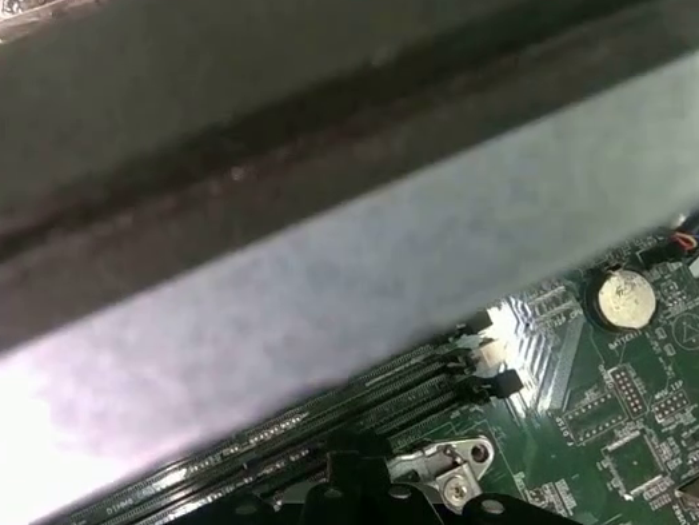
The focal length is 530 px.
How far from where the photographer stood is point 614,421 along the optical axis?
178 mm

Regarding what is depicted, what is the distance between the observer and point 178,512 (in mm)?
158

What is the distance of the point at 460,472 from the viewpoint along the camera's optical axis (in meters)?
0.165

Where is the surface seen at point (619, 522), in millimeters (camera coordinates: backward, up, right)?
(-174, -84, 87)

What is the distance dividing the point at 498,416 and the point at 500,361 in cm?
2.6

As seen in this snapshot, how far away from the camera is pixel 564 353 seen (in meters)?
0.180

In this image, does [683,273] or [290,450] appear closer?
[290,450]

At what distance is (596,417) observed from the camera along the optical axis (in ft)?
0.583

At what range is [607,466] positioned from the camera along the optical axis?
176mm

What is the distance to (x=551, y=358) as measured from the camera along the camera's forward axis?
7.04 inches

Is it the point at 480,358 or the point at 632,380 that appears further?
the point at 632,380

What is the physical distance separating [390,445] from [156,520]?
71 millimetres

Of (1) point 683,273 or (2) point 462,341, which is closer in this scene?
(2) point 462,341

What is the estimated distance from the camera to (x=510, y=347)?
178mm

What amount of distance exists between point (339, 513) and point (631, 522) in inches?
4.85

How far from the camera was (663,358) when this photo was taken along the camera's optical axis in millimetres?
183

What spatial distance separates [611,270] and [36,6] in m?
0.231

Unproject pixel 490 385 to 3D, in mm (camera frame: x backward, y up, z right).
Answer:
(-162, -37, 42)

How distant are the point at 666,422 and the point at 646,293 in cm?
4.4

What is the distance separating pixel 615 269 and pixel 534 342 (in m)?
0.037

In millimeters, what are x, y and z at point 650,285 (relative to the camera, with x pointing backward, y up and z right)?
(-180, -8, 101)
